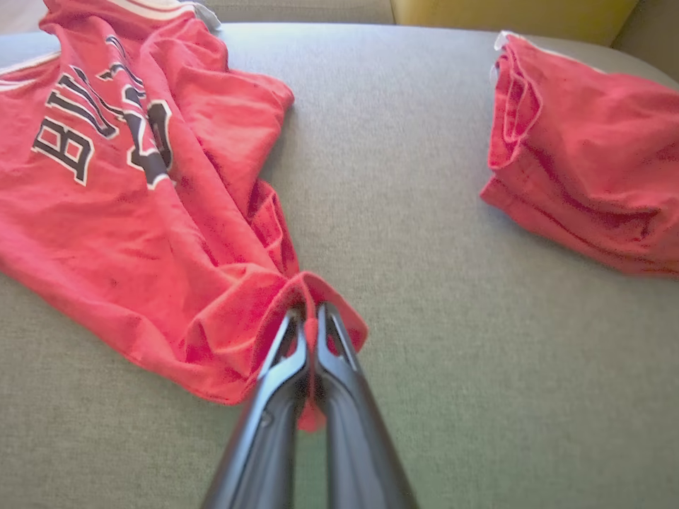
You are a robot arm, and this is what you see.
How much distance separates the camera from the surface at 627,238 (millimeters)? 209
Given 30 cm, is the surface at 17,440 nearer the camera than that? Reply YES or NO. YES
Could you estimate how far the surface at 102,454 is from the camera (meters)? 0.148
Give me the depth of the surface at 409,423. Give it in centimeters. 16.8
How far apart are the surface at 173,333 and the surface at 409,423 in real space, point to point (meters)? 0.126
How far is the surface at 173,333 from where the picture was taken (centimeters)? 16.8
